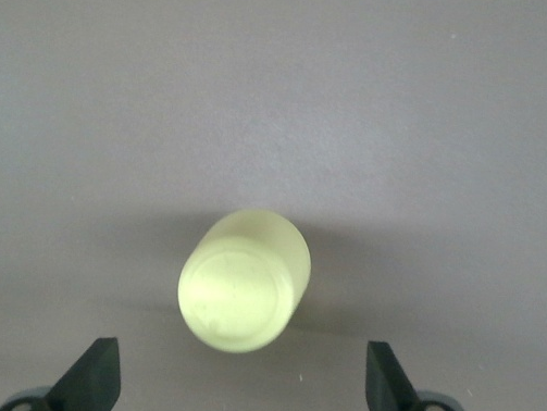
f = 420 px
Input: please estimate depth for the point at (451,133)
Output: 10.7 inches
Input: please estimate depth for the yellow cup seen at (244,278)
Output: 7.8 inches
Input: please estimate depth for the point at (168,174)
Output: 11.2 inches
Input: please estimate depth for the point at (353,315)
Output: 11.0 inches
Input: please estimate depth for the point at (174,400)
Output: 11.4 inches
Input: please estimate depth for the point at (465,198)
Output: 10.8 inches
